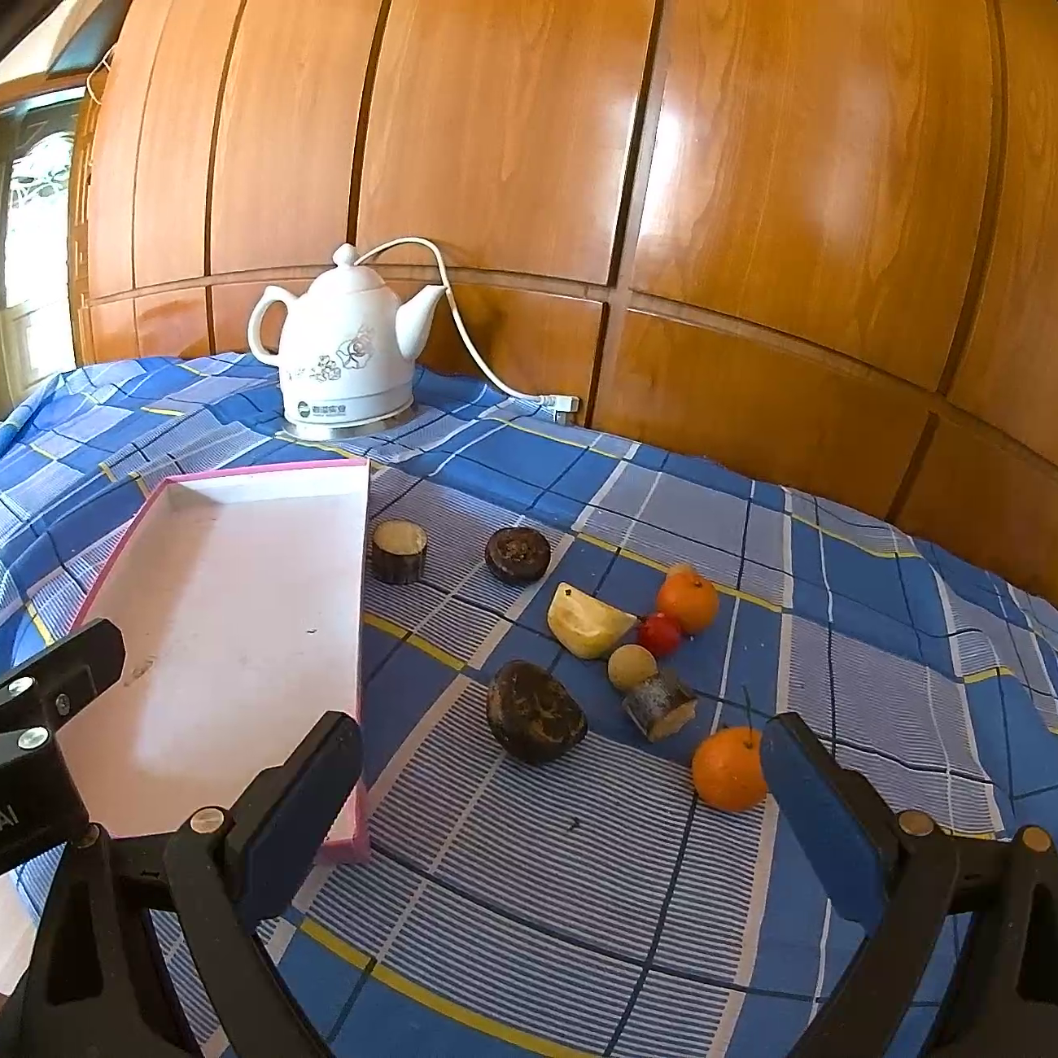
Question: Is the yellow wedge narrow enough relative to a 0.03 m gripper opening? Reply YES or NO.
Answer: NO

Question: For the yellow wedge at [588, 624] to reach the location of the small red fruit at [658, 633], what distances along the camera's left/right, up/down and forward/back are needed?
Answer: right 0.042 m, down 0.007 m and forward 0.015 m

